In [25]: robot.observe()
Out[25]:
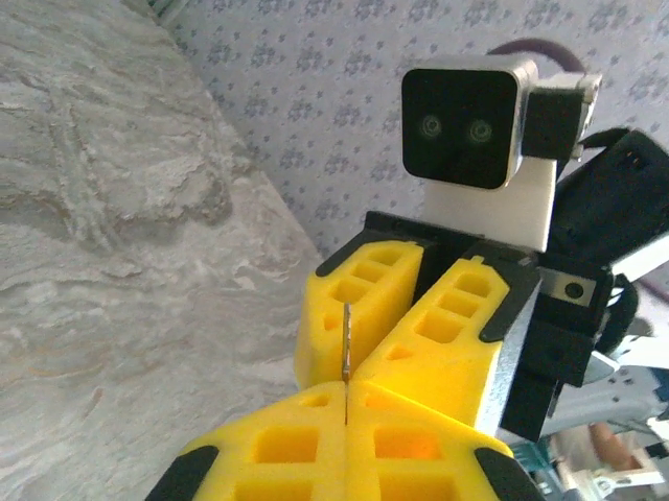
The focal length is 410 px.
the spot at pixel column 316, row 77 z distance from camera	71.2 cm
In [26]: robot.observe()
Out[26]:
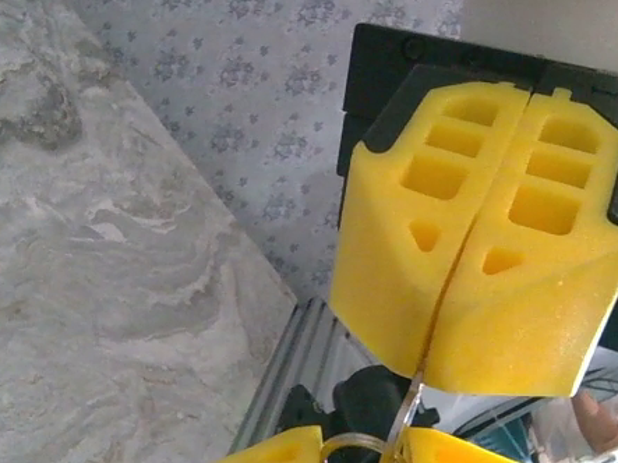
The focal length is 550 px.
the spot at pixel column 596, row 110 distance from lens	10.5 cm
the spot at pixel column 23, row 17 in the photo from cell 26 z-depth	57.2 cm
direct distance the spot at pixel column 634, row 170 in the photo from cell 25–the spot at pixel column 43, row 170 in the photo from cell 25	43.8 cm
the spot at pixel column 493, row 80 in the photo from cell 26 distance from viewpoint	11.9 cm
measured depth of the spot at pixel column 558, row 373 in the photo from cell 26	8.7 cm
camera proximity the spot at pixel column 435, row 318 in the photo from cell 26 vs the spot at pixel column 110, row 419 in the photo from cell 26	the spot at pixel column 435, row 318 in the photo from cell 26
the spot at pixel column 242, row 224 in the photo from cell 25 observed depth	57.7 cm
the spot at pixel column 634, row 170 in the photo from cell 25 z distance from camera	18.9 cm
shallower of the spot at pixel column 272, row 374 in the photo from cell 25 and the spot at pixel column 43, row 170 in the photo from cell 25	the spot at pixel column 43, row 170 in the photo from cell 25
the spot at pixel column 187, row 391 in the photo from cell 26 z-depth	45.7 cm
